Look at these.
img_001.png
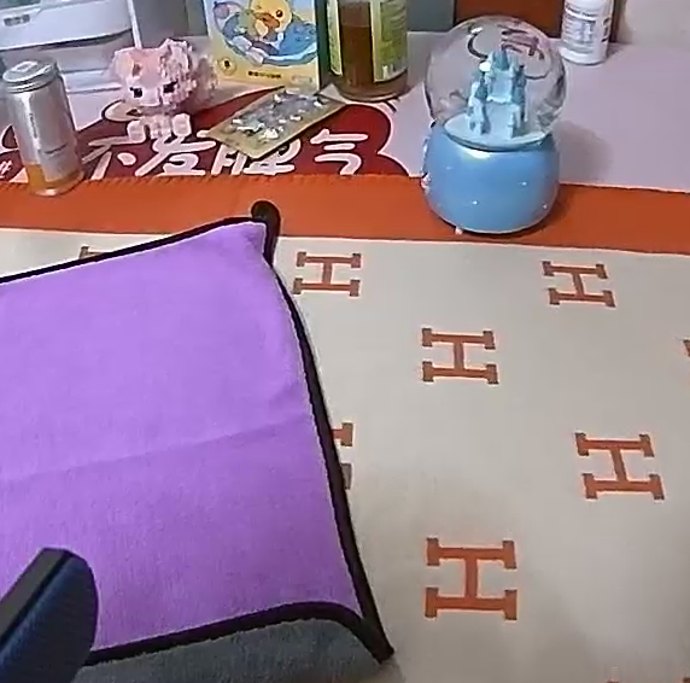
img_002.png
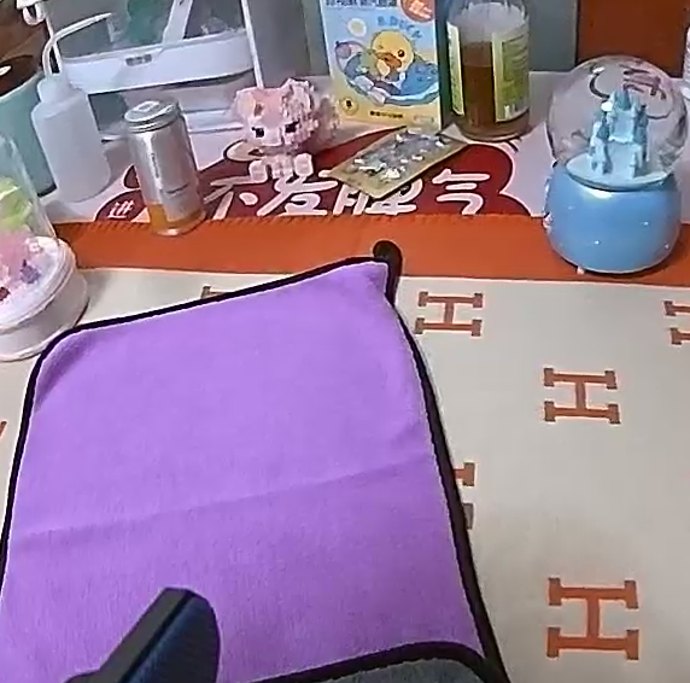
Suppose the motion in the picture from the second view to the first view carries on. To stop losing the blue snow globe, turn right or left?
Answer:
Left
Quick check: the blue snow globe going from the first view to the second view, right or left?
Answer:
Right
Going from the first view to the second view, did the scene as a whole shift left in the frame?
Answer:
No
